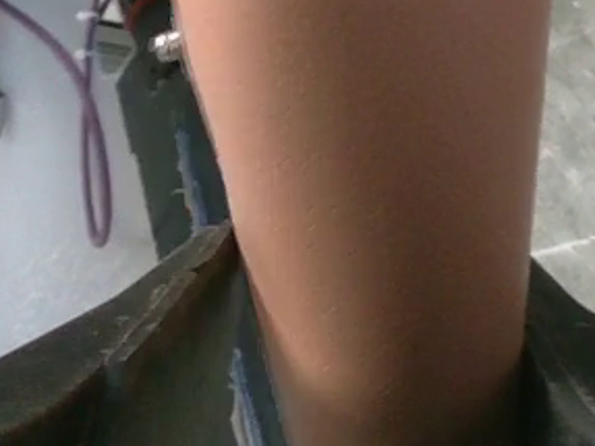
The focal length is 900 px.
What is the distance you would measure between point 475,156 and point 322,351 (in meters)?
0.029

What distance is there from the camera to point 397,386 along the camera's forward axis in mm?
99

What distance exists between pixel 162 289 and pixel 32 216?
0.703 m

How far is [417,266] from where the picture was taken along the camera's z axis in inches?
3.55

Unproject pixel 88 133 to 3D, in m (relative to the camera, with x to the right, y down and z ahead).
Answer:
(-0.158, -0.069, 0.702)

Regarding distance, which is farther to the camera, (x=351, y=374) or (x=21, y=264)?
(x=21, y=264)

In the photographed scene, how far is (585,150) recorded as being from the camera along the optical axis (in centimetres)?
32.4

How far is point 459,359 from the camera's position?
0.322 ft

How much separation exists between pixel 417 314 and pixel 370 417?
16 mm

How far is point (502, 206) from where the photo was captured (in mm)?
90

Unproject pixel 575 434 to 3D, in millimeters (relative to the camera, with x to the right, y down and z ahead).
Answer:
(23, 17, 74)

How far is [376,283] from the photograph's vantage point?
0.091m

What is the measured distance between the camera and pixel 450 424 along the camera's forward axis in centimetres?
10.4

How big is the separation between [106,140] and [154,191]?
9.5cm

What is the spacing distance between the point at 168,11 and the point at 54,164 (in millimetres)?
216

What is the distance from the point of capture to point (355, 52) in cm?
7.6

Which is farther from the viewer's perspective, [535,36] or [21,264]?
[21,264]

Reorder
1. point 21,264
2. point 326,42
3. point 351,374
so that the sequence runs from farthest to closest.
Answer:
point 21,264
point 351,374
point 326,42

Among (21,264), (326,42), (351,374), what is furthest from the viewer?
(21,264)

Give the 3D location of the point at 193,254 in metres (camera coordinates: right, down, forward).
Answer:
(-0.014, 0.004, 0.133)

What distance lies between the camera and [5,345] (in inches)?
32.27

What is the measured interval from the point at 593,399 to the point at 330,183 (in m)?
0.031

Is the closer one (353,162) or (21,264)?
(353,162)
